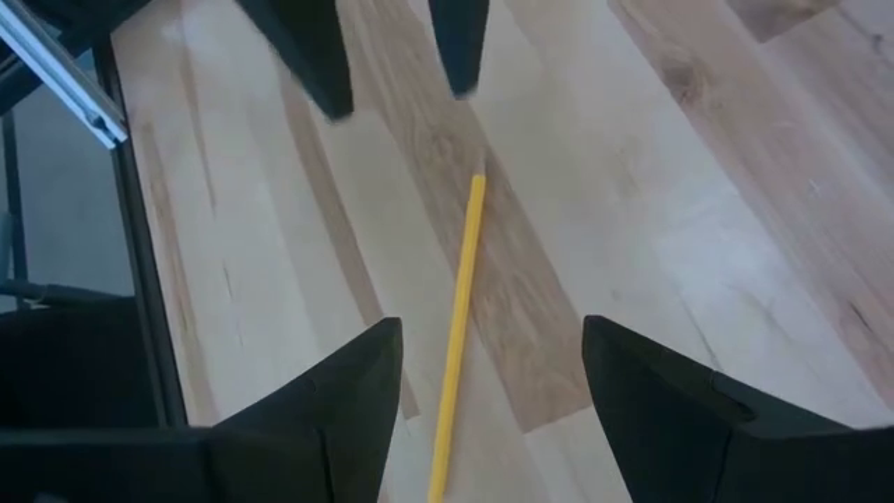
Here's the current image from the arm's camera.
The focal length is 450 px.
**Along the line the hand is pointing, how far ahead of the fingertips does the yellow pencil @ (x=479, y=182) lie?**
0.135 metres.

